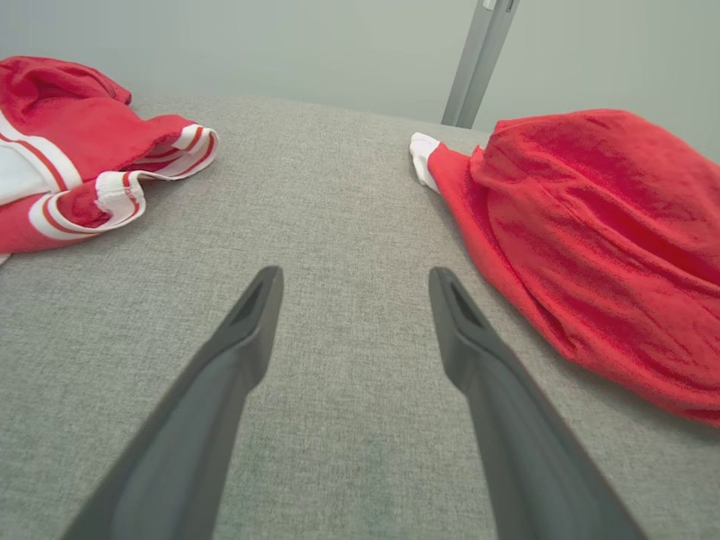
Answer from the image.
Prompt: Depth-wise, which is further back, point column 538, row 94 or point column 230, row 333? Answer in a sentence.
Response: Comparing point column 230, row 333 and point column 538, row 94, the more distant object is point column 538, row 94.

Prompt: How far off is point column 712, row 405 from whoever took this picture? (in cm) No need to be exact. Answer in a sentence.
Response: Point column 712, row 405 appears at a camera distance of 16 cm.

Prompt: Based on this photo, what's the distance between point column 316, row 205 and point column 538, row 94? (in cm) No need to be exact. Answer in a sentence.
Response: The straight-line distance between point column 316, row 205 and point column 538, row 94 is 65 cm.

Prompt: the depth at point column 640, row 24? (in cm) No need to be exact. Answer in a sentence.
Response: Seen from the camera, point column 640, row 24 lies at a depth of 61 cm.

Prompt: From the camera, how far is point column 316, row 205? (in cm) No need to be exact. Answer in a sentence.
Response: From where the picture was taken, point column 316, row 205 is about 24 cm away.

